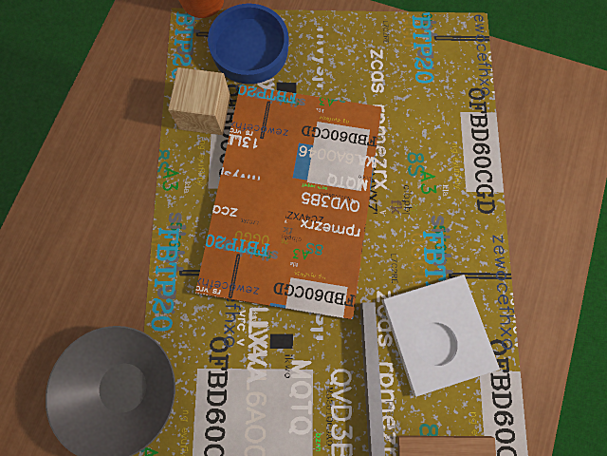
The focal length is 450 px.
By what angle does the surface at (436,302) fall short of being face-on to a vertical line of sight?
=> About 0 degrees.
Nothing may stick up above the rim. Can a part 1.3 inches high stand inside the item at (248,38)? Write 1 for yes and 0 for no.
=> 0
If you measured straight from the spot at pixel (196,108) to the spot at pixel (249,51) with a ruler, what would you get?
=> About 4.5 inches.
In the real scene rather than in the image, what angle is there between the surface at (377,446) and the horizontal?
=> About 0 degrees.
